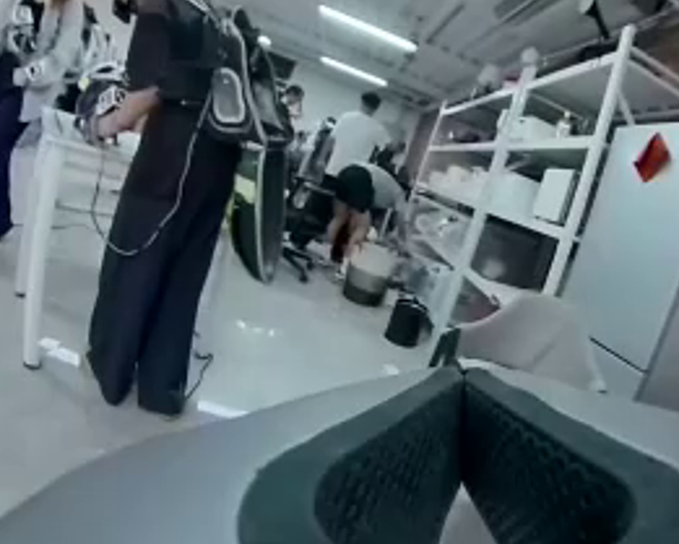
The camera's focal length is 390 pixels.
Along the camera's viewing axis, the point at <646, 92> is 1.38 meters out.
The depth at the point at <589, 139> is 1.36 meters.
From where the picture was taken, the point at <191, 303> is about 1.32 meters away.
Judging by eye, the point at <654, 376> is 1.01 meters from the camera.
The camera is separated from the point at <396, 292> by 3.18 meters.
The z-distance from the camera to the point at <672, 79> is 1.26 meters.
The distance separating the point at <672, 79> and the point at <620, 365> is roughly 1.41 meters.
Relative to the camera, the point at <620, 365> sits at a depth of 1.09 meters.
